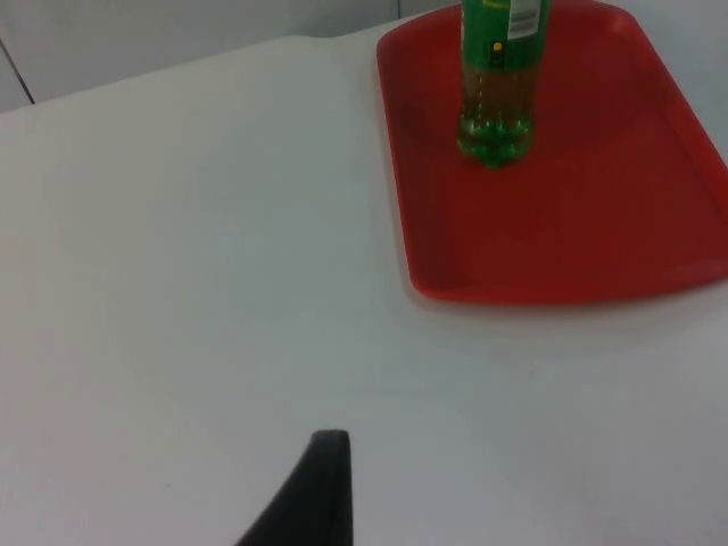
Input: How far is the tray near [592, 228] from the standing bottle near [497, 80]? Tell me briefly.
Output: About 13.2 cm, straight-line.
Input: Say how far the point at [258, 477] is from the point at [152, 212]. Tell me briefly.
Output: About 26.1 cm.
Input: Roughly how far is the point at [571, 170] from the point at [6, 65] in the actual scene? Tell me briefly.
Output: Best guess: 52.4 cm.
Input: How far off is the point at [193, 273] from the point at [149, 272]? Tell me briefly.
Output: ~3.5 cm
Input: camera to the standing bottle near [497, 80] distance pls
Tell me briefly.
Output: Maybe 52.0 cm.
